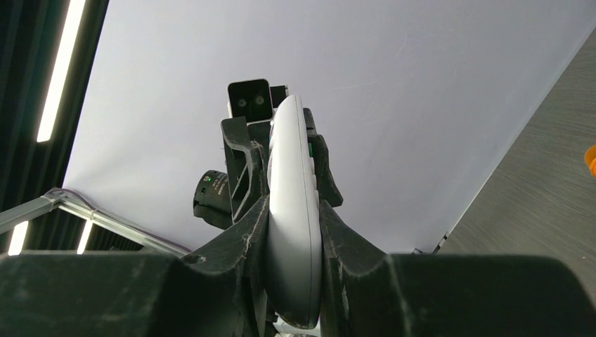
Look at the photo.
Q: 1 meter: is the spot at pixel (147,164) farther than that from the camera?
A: No.
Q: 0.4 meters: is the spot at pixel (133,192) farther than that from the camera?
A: Yes.
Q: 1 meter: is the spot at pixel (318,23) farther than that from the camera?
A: No.
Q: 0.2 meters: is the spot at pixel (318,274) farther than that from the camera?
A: No.
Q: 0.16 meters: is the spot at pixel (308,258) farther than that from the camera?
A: No.
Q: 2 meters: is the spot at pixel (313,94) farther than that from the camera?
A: No.
